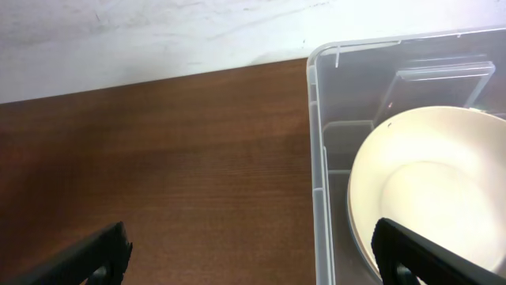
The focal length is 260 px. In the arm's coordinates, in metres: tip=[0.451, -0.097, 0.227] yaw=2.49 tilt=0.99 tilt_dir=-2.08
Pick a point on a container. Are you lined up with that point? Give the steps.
Container: pixel (380, 77)
Going straight down, the gripper lands at: (292, 272)
Gap right in the image: about 0.115 m
Gap up in the image: about 0.186 m
Image right, in the arm's axes = (cos(yaw), sin(yaw)) = (cos(2.49), sin(2.49)) = (-0.795, 0.606)
Image up, in the arm's axes = (-sin(yaw), cos(yaw)) = (-0.606, -0.795)
Move = gap right * image right + gap up * image up = 0.115 * (-0.795, 0.606) + 0.186 * (-0.606, -0.795) = (-0.204, -0.078) m
New position = tip + move = (0.451, -0.097) + (-0.204, -0.078) = (0.247, -0.175) m
Length of the move = sqrt((-0.204)^2 + (-0.078)^2) = 0.218 m
Lined up (within 0.02 m)? 0.218 >= 0.02, so no
